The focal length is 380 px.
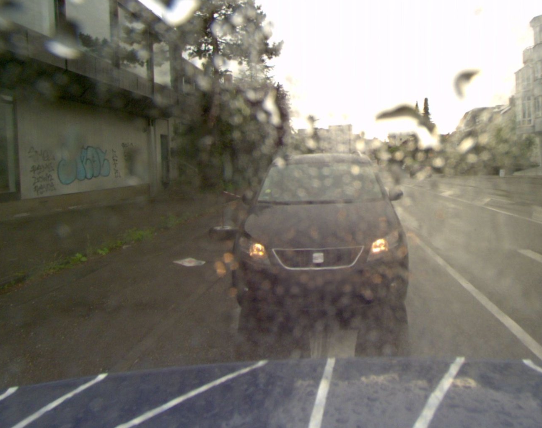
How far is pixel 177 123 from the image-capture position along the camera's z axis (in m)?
20.3

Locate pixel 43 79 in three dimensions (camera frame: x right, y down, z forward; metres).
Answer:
(-5.51, -3.40, 10.17)

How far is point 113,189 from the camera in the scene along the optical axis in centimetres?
1542

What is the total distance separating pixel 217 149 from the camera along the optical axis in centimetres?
2094

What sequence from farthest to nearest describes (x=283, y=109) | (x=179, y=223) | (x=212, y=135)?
(x=283, y=109)
(x=212, y=135)
(x=179, y=223)

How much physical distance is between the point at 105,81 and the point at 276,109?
17518 mm

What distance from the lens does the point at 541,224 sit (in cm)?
828

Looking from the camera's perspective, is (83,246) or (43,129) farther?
(43,129)

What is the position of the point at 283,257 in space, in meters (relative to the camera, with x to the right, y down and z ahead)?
(0.14, 0.37, 3.46)

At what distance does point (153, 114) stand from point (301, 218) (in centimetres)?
1379

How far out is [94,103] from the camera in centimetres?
1264

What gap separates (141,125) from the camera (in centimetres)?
1732

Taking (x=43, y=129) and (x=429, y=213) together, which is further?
(x=43, y=129)

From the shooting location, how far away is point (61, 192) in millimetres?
12787

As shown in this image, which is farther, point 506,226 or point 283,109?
point 283,109

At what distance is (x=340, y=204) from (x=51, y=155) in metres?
10.4

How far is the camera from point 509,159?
35271mm

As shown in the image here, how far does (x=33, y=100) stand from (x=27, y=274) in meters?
7.55

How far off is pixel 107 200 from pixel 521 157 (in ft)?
121

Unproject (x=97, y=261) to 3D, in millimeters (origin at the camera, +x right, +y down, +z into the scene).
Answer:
(-2861, 747, 7246)

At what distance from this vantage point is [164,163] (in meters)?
18.6

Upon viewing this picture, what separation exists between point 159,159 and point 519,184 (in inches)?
809

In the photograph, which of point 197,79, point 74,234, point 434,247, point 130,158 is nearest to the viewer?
point 434,247
